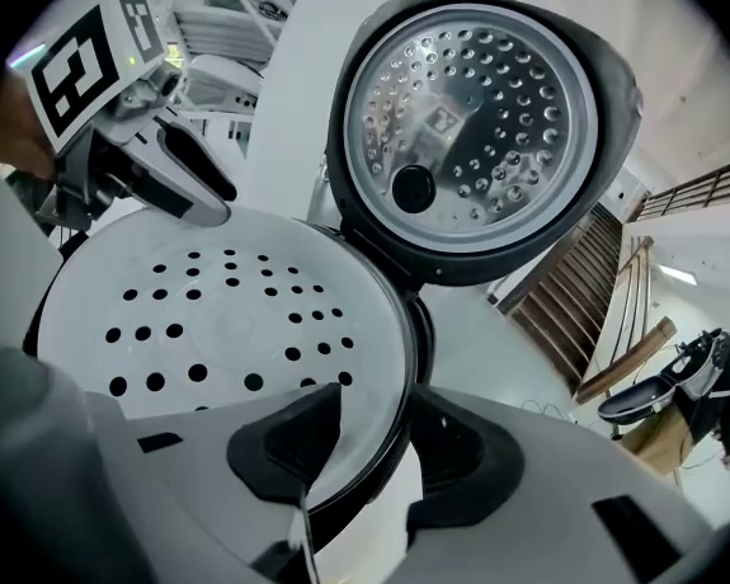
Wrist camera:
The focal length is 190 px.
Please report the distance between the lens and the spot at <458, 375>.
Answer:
114.6 cm.
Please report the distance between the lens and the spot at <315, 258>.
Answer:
18.1 cm.
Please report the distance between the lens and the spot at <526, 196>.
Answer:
10.5 cm.
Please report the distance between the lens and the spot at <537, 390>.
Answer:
117.6 cm.
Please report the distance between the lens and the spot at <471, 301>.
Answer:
178.8 cm.
